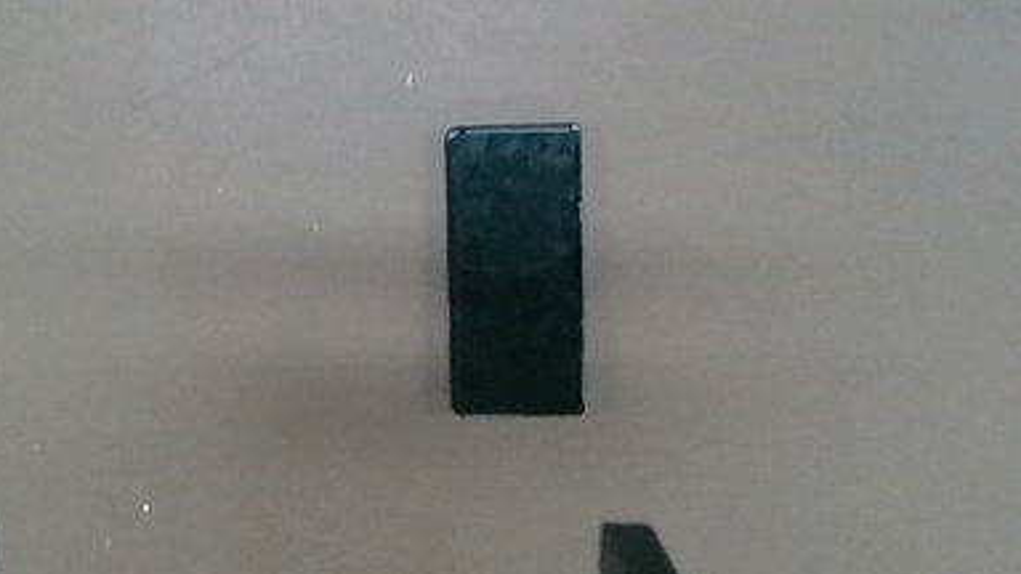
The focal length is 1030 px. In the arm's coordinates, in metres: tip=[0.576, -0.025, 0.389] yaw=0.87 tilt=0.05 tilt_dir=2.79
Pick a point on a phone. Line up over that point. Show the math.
Phone: pixel (511, 179)
Where the gripper would land: (359, 232)
Offset right in the image ≈ 0.080 m
Offset up in the image ≈ 0.027 m
Image right, in the arm's axes = (cos(yaw), sin(yaw)) = (cos(0.87), sin(0.87)) = (0.645, 0.764)
Image up, in the arm's axes = (-sin(yaw), cos(yaw)) = (-0.764, 0.645)
Move = offset right × image right + offset up × image up = 0.080 × (0.645, 0.764) + 0.027 × (-0.764, 0.645) = (0.031, 0.079) m
New position = tip + move = (0.576, -0.025) + (0.031, 0.079) = (0.607, 0.054) m
Distance to move = √(0.031² + 0.079²) = 0.085 m
Already lined up (within 0.02 m)? 0.085 ≥ 0.02, so no
